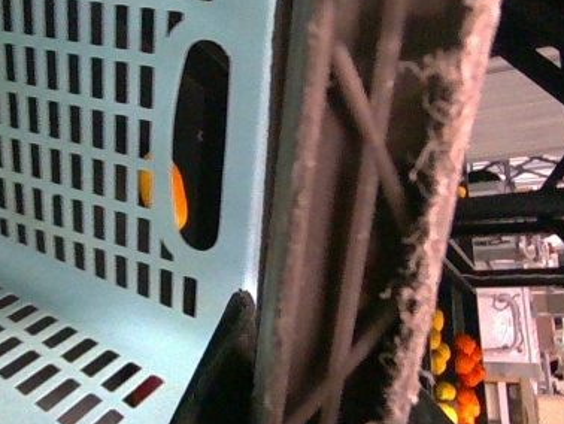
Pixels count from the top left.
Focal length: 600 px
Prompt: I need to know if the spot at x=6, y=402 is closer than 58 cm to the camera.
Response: yes

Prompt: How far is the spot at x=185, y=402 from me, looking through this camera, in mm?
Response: 75 mm or so.

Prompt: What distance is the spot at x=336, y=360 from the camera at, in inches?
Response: About 2.6 in from the camera.

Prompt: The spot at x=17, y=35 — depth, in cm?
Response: 29.4 cm from the camera.

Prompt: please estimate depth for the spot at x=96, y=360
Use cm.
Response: 30.6 cm or so.

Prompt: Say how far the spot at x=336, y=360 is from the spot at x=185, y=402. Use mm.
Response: ~22 mm

